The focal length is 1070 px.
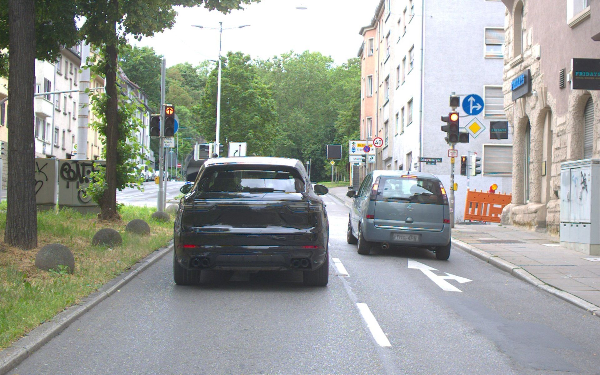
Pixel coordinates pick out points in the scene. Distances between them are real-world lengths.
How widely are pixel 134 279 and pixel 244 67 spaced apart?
202 ft

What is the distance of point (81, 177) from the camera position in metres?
25.4

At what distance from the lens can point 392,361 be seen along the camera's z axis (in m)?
8.63

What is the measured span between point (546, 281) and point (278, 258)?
5409 millimetres

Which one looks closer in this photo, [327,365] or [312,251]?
[327,365]

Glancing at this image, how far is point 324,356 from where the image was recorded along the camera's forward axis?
28.7 ft

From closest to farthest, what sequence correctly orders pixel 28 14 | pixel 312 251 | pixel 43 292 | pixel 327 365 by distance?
pixel 327 365
pixel 43 292
pixel 312 251
pixel 28 14

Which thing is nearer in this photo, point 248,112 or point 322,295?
point 322,295

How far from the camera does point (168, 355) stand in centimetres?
865

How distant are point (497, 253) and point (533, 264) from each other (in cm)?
227

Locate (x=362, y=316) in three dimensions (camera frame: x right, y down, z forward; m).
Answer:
(0.67, 1.38, 11.18)

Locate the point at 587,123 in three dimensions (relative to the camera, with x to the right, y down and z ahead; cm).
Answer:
(643, -132, 2379)

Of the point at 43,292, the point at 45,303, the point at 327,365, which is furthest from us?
the point at 43,292

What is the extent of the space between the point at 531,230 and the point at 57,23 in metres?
14.4

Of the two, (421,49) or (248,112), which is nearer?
(421,49)

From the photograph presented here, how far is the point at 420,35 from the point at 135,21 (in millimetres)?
36571

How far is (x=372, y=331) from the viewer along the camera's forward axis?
10.2 m

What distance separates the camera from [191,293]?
42.4 feet

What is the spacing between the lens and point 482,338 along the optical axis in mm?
10342

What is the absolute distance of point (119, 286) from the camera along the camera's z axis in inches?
505

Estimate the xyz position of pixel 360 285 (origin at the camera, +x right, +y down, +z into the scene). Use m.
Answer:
(0.84, 1.34, 14.27)

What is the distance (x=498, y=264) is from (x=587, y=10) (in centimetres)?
740

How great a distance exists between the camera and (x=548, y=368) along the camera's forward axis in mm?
8951
